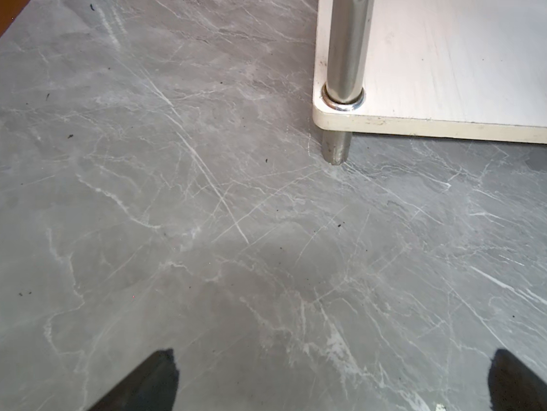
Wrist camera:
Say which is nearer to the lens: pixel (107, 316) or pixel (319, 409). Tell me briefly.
Pixel (319, 409).
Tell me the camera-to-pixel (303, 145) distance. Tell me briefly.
The camera is 28.2 cm from pixel (303, 145).
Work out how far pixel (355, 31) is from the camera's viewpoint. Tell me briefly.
Somewhere near 16.9 cm.
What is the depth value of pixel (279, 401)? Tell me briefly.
Somewhere near 20.0 cm.
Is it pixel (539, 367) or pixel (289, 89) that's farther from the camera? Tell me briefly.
Pixel (289, 89) is further away.
